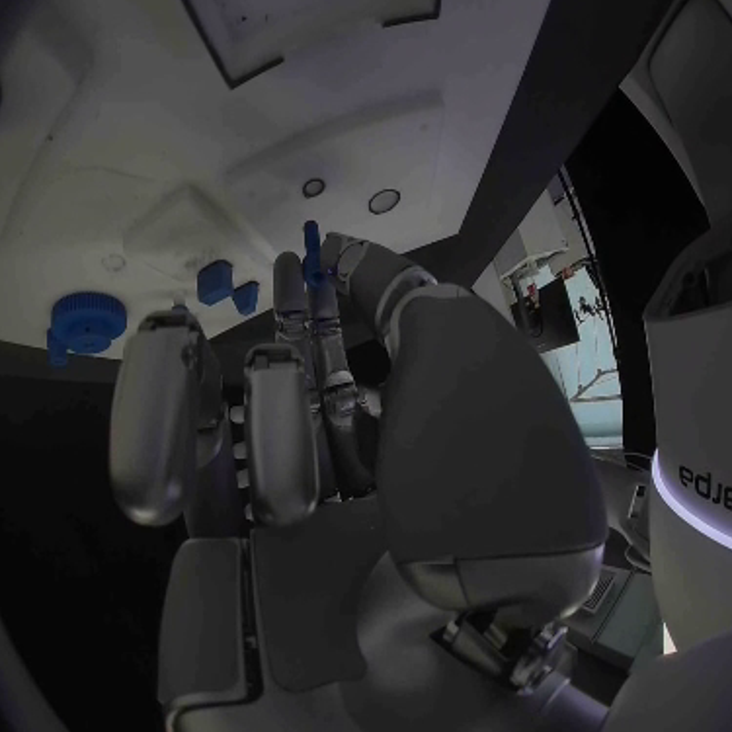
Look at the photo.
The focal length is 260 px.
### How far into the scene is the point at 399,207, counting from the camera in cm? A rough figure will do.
17 cm

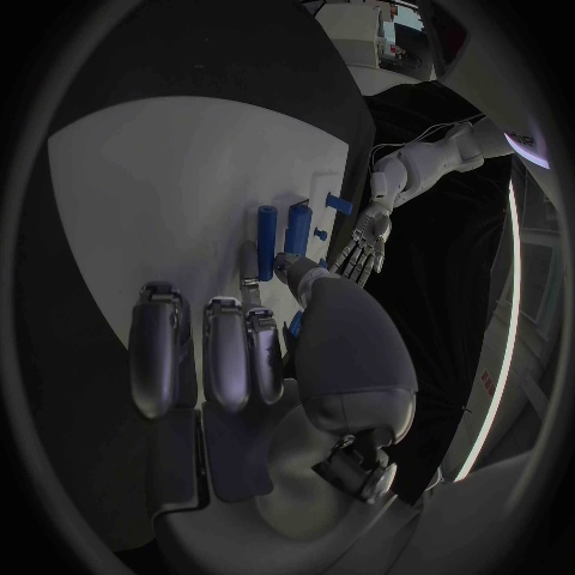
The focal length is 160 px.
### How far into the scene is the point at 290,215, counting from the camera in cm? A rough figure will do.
15 cm

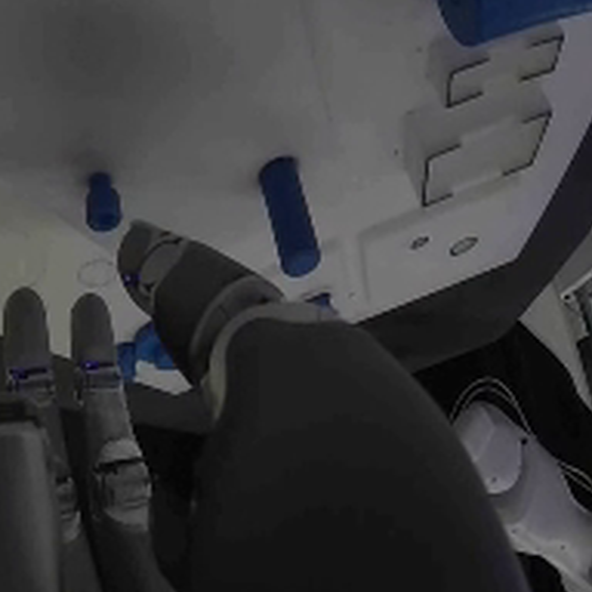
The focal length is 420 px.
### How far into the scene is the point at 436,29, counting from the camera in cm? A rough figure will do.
15 cm

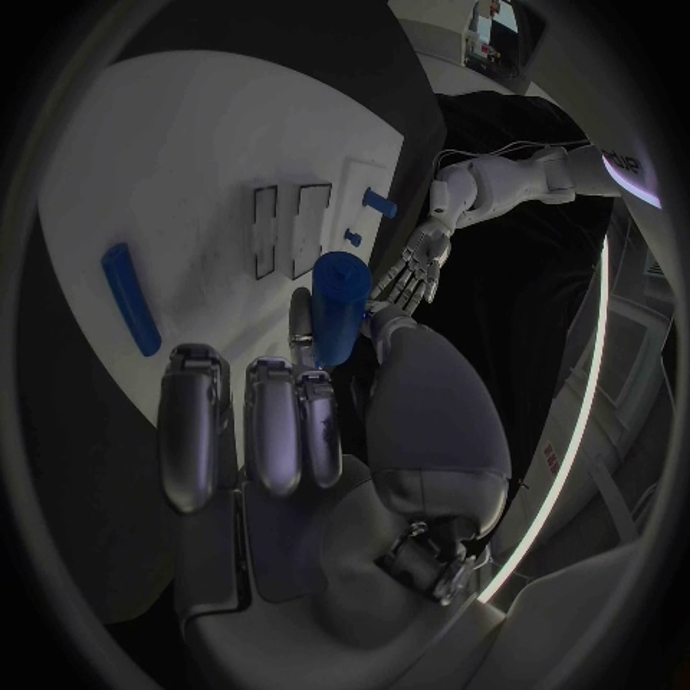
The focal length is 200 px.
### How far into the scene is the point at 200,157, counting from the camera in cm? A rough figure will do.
7 cm

